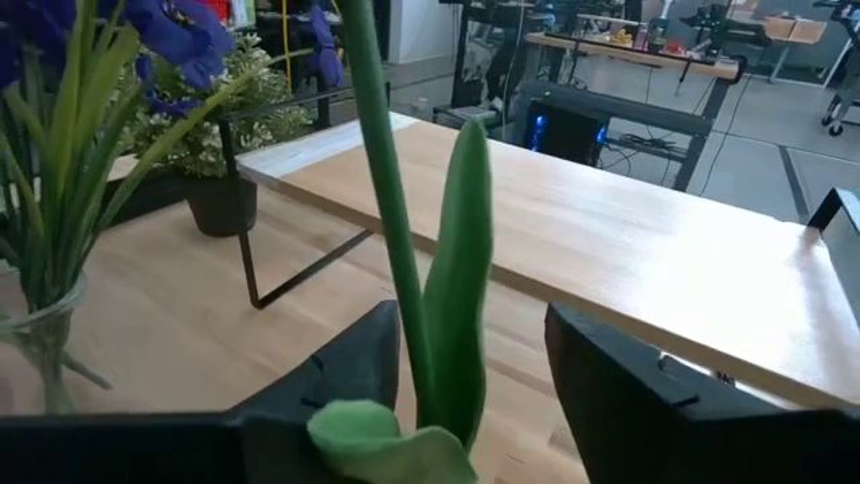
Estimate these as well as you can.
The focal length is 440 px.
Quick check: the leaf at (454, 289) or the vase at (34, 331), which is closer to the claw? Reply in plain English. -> Of the vase at (34, 331) and the leaf at (454, 289), the fingertips are closer to the leaf.
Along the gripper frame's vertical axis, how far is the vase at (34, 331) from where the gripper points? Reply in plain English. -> The up/down offset of the vase at (34, 331) from the tool axis, in the gripper's own frame, is 1.9 inches down.
